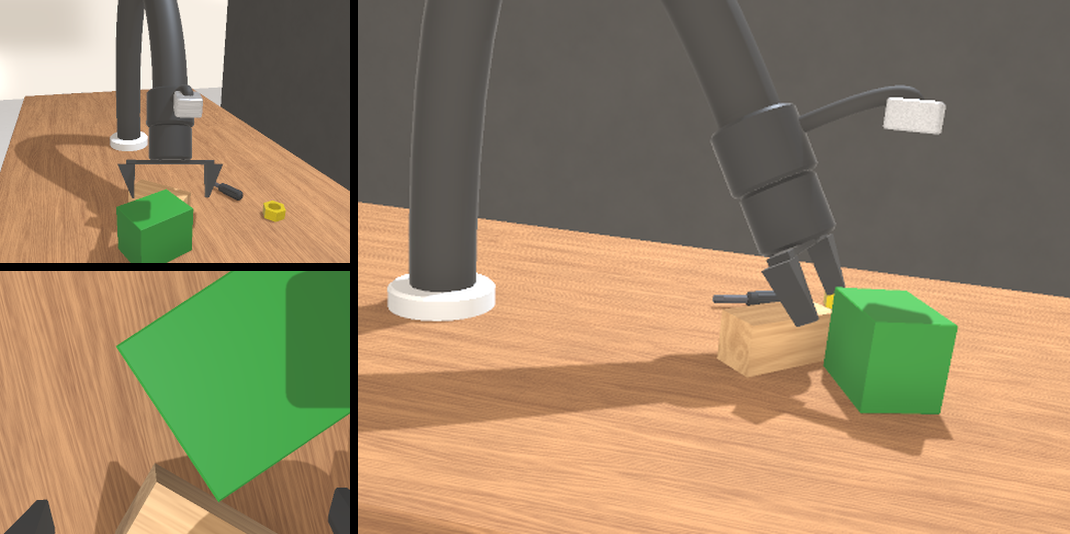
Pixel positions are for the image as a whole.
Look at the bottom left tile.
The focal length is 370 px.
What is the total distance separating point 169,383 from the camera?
12.4 centimetres

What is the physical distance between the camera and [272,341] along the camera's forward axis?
0.126 meters

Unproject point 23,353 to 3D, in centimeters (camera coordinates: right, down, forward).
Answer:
(-7.7, -2.5, 18.7)

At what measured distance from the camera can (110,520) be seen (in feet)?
0.631

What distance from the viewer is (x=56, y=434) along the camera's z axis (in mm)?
189

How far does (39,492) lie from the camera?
0.621 feet

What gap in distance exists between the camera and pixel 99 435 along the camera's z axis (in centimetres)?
19.1

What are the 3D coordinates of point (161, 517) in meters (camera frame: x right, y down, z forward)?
(-0.005, 0.046, 0.151)

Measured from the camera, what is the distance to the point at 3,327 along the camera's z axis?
0.186 meters

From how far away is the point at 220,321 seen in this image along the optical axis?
0.124 m

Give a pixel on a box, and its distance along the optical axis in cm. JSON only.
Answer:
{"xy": [266, 358], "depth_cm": 12.6}
